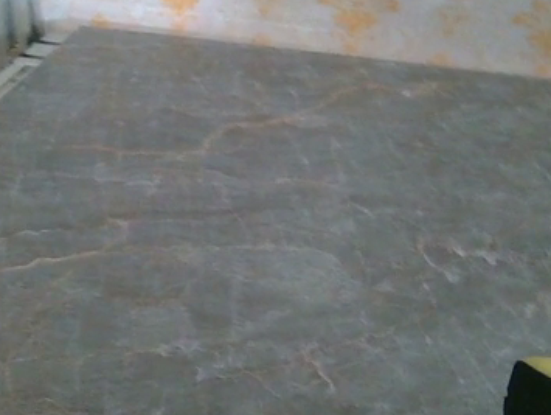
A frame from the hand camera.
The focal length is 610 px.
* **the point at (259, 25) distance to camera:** 19.4 inches.
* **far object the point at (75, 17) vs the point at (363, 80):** The point at (75, 17).
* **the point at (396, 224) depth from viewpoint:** 12.4 inches.
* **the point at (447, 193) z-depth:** 13.4 inches.
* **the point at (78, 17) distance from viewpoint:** 20.2 inches.
